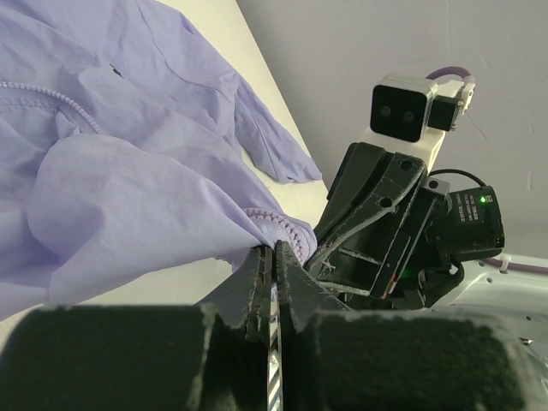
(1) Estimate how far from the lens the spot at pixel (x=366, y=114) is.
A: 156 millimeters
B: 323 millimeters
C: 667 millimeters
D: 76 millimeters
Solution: C
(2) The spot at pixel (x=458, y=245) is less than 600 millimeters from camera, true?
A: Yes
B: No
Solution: A
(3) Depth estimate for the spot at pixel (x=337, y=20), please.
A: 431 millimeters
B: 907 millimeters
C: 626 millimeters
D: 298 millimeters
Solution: C
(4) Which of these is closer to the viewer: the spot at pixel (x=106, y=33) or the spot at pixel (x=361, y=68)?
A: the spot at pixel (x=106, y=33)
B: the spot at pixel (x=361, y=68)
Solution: A
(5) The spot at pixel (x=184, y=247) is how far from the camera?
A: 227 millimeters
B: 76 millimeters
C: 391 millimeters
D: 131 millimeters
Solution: D
